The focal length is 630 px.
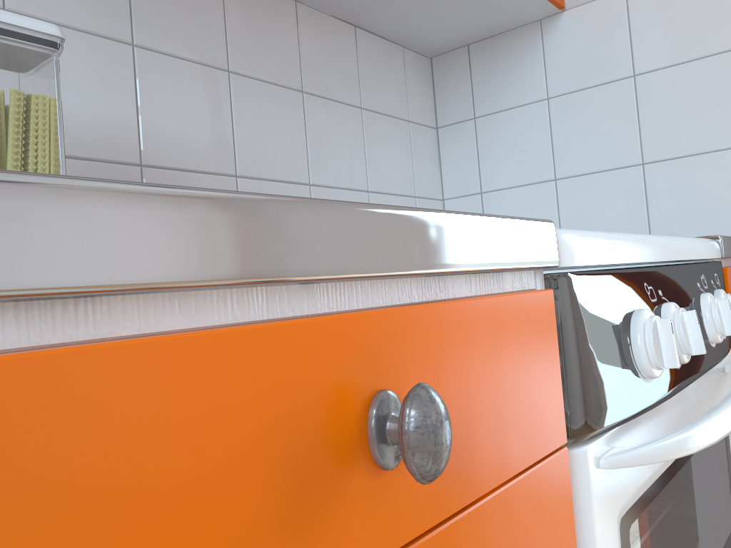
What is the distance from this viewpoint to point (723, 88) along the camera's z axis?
1.22 meters

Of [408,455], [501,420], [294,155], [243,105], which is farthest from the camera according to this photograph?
[294,155]

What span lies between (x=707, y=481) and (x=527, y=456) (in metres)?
0.49

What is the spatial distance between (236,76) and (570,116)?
75 cm

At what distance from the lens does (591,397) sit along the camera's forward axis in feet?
1.49

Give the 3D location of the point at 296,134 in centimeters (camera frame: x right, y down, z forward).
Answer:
(-10, -26, 123)

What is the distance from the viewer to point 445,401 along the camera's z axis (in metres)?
0.31

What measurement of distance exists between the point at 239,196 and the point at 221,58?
959mm

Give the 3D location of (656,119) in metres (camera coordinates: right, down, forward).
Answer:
(0.64, -0.30, 1.30)

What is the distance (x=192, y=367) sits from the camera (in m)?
0.20

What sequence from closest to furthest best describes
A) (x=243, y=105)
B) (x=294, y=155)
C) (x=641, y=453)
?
(x=641, y=453) < (x=243, y=105) < (x=294, y=155)

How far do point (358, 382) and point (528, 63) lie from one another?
1383 mm

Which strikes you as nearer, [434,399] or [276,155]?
[434,399]

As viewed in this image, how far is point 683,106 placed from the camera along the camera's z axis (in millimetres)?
1266

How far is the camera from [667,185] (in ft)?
4.22

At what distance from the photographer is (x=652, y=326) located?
51cm

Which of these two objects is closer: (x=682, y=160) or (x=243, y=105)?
(x=243, y=105)

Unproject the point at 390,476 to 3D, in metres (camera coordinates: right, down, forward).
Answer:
(0.02, 0.09, 0.27)

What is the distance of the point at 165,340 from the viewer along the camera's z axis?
0.19 meters

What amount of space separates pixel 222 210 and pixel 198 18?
966 millimetres

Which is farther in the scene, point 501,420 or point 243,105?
point 243,105

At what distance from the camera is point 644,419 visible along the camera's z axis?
0.56 metres

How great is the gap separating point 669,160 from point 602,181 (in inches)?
5.4
